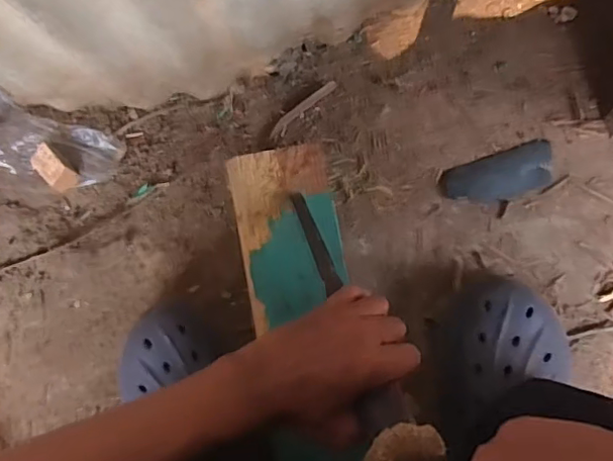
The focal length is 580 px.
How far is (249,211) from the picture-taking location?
54.8 cm

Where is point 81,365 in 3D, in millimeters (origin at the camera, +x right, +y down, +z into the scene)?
(-235, 141, 584)

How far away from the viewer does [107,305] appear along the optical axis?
1.953ft

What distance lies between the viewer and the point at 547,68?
619 mm

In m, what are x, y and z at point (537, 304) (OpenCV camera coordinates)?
(0.209, 0.069, 0.549)

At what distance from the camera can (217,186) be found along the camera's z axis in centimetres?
61.3

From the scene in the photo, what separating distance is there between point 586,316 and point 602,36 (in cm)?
28.4

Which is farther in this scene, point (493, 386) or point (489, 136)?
point (489, 136)

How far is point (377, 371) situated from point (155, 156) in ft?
1.205

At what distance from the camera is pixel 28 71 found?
0.528 m

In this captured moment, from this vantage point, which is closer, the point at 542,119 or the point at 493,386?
the point at 493,386

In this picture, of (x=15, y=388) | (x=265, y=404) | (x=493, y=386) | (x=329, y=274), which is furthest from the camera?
(x=15, y=388)

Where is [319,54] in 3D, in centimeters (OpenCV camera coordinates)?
(1.2, -18.6, 62.7)

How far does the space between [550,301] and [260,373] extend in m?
0.353

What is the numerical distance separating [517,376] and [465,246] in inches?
5.33

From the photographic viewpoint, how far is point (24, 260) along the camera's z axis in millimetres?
599

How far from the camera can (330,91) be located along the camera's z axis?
2.015 feet

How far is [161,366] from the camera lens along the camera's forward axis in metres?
0.529

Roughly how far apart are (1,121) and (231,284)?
31.1 centimetres

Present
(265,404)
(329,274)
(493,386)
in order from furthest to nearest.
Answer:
1. (493,386)
2. (329,274)
3. (265,404)

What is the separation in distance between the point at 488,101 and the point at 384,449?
15.71 inches

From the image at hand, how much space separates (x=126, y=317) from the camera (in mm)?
595
